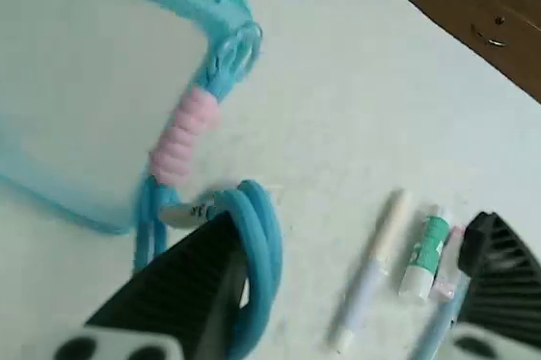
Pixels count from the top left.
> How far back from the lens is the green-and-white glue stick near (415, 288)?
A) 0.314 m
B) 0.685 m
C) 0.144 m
A
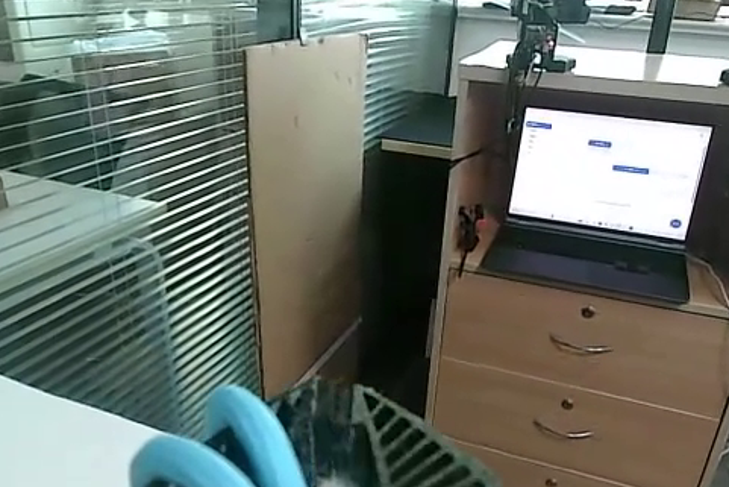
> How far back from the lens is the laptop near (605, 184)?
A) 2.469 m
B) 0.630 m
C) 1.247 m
C
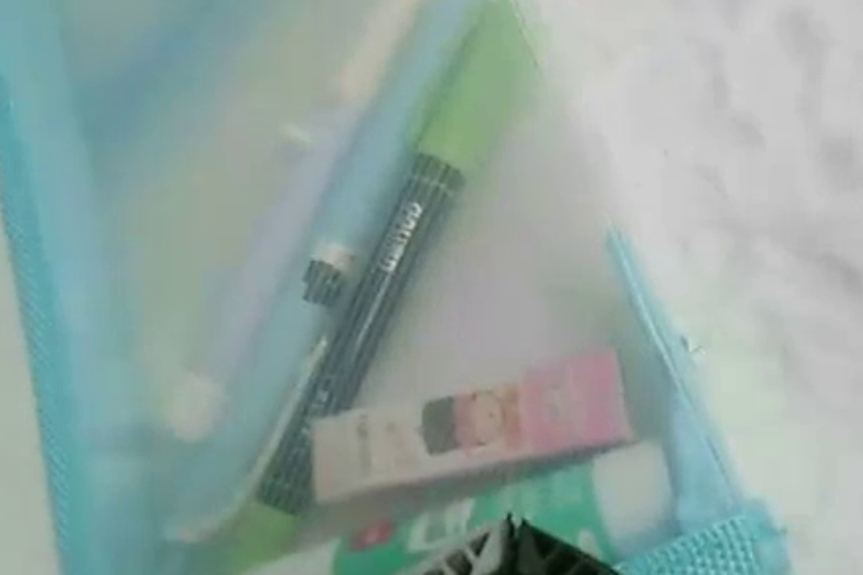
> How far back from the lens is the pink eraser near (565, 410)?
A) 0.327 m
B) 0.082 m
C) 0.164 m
C
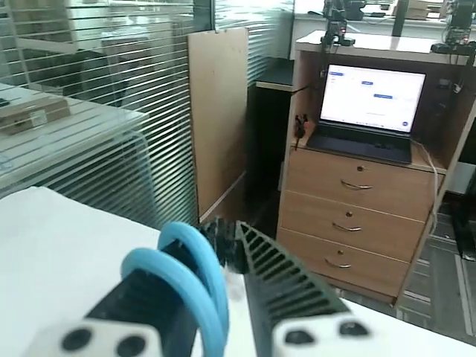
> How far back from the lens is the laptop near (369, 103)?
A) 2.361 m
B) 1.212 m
B
